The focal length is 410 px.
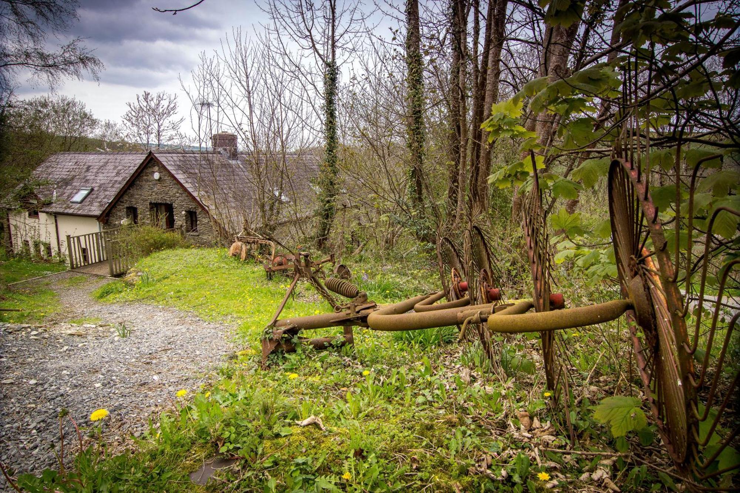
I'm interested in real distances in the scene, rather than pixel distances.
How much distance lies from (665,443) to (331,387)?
2756 mm

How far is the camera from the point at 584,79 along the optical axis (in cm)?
204

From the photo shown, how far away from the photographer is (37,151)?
40.2 ft

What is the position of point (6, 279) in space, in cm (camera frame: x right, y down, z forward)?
(-1033, 95, 1156)

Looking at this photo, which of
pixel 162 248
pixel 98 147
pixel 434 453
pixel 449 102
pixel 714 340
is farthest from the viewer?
pixel 98 147

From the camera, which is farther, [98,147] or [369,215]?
[98,147]

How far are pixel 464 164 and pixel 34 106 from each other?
8.70 meters

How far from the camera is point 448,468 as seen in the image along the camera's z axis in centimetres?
255

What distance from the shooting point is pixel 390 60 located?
32.2 feet

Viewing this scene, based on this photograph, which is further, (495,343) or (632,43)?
(495,343)

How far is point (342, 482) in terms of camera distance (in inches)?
97.8

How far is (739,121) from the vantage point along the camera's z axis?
192cm

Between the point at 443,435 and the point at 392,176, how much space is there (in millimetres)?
8271

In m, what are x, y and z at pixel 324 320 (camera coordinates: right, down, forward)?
(-0.46, 0.75, 4.09)

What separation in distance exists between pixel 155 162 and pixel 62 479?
69.5 ft

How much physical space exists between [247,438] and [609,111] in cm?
420

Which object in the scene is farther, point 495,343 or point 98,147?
point 98,147

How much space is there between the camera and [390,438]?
287cm

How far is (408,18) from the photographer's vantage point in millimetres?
8867

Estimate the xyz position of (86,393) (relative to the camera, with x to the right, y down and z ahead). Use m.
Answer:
(-2.78, 1.44, 3.98)

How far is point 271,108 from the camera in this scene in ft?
41.3

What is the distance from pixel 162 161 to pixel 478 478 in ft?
70.7

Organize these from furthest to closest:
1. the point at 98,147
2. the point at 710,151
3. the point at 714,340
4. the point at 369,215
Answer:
the point at 98,147, the point at 369,215, the point at 714,340, the point at 710,151
